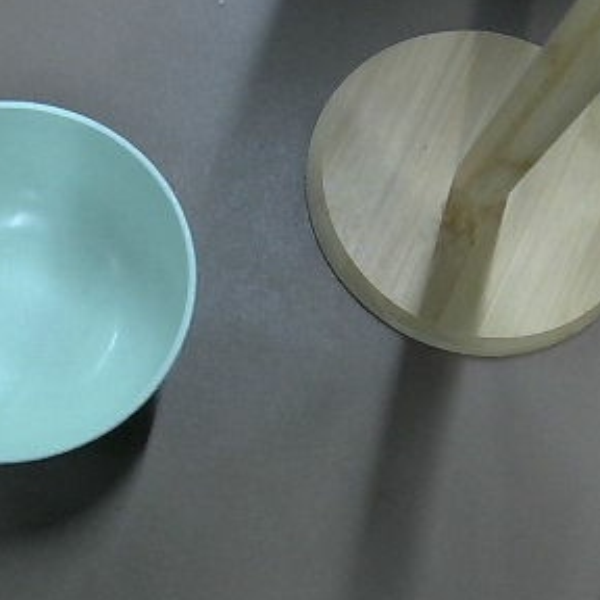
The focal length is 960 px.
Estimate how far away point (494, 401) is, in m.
0.400
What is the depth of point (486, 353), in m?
0.403
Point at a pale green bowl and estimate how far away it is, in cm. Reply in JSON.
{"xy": [3, 265], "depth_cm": 38.7}
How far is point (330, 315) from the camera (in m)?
0.404
